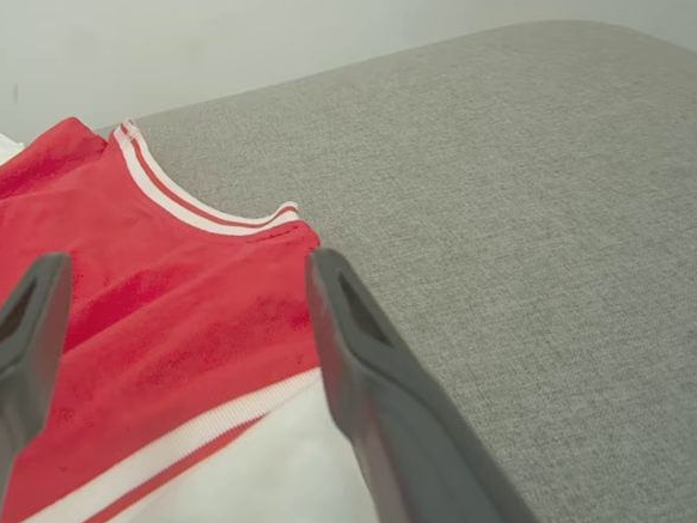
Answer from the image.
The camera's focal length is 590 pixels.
Query: Seen from the camera, which is farther off, point (358, 97) or point (430, 437)?
Result: Point (358, 97), it's more distant.
Query: need distance point (494, 113) to point (560, 243)
Give it in m.
Result: roughly 0.120 metres
Query: What's the z-distance of point (410, 122) from the camera, in m?
Result: 0.335 metres or so.
